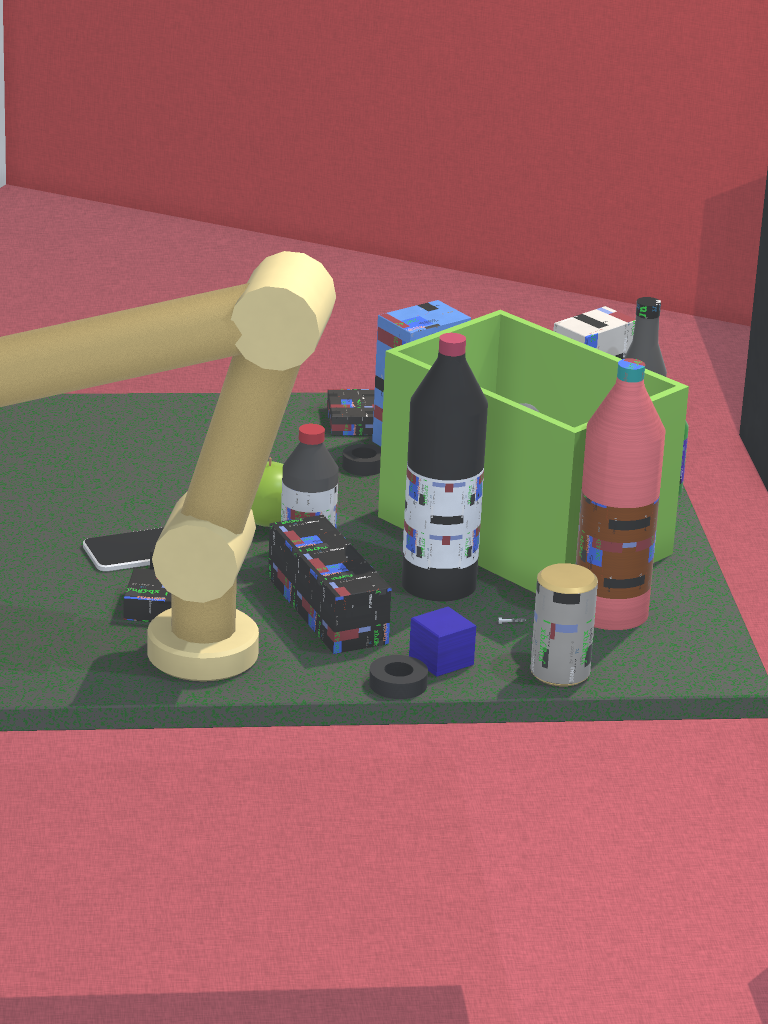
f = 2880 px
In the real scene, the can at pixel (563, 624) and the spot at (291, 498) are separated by 0.41 m, point to point.
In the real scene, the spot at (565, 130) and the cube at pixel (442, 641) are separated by 3.47 m, point to point.
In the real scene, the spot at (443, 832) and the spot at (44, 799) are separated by 0.64 m, point to point.
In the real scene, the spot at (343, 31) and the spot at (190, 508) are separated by 3.66 m, point to point.
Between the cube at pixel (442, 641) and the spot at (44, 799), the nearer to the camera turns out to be the cube at pixel (442, 641).
